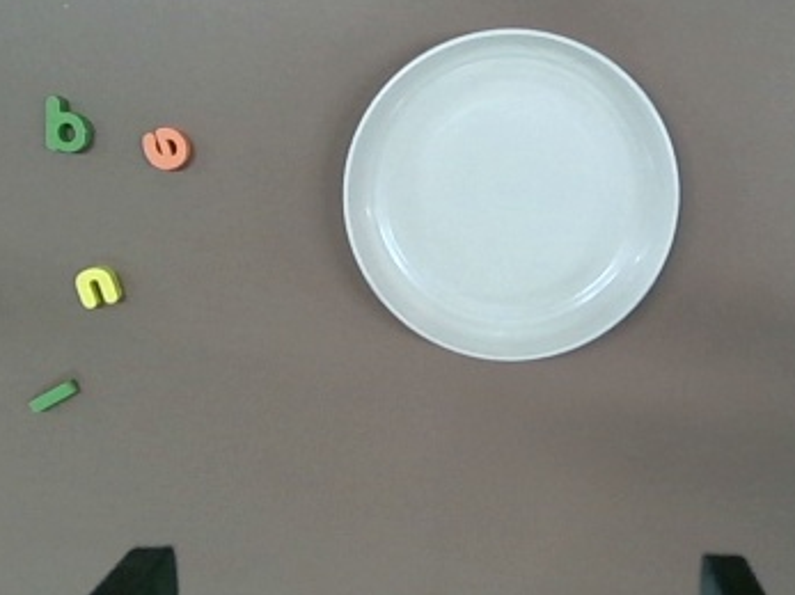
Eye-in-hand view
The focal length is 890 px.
the beige plate broader than 4.7 in
Write 1 for yes and 0 for no. 1
